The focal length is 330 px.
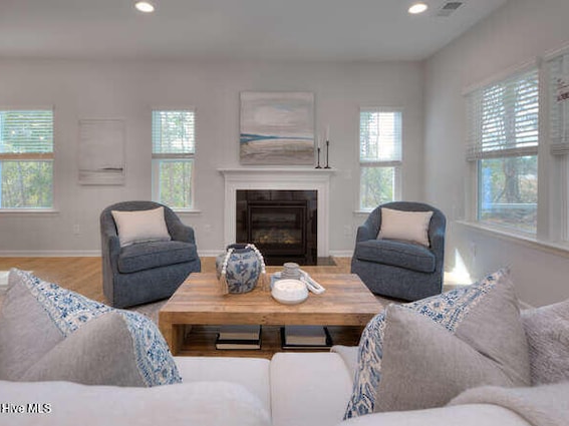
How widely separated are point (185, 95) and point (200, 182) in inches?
51.1

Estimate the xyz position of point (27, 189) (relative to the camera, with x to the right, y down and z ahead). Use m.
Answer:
(-3.83, -0.35, 4.89)

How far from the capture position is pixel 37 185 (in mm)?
4891

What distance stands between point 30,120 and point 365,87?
4949 mm

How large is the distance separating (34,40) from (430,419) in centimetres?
553

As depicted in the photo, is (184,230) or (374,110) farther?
(374,110)

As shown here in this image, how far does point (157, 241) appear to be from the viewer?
3.30 meters

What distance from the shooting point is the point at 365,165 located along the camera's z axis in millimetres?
5007

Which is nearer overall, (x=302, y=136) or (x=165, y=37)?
(x=165, y=37)

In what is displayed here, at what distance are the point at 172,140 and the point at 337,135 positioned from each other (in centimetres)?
247

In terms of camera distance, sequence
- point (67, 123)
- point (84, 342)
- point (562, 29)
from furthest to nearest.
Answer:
point (67, 123) > point (562, 29) > point (84, 342)

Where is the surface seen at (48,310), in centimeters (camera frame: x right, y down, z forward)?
(-48, 20, 67)

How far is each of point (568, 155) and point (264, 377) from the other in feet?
9.87

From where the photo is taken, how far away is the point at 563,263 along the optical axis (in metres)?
2.63

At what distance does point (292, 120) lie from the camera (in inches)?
192

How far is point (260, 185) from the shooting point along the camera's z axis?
4.79m

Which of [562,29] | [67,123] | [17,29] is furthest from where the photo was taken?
[67,123]

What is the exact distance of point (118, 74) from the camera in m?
4.81

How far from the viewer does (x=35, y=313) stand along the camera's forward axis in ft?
2.16

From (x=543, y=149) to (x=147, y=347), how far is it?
3.39 meters

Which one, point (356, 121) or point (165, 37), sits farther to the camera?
point (356, 121)

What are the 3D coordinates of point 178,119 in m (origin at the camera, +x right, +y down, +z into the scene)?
(-1.58, -1.39, 4.90)

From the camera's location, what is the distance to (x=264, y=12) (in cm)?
346
